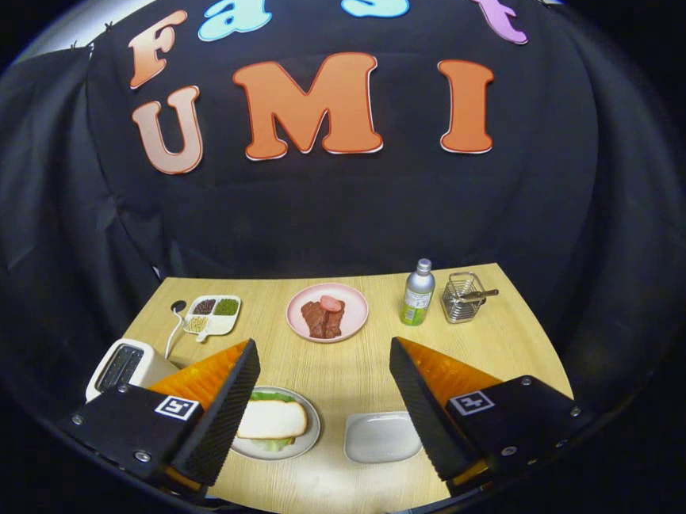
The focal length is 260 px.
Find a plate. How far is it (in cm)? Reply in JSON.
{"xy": [357, 309], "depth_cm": 64.5}
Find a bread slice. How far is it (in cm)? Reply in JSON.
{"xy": [275, 420], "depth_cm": 34.9}
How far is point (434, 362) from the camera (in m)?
0.104
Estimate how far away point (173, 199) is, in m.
0.817
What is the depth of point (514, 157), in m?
0.577
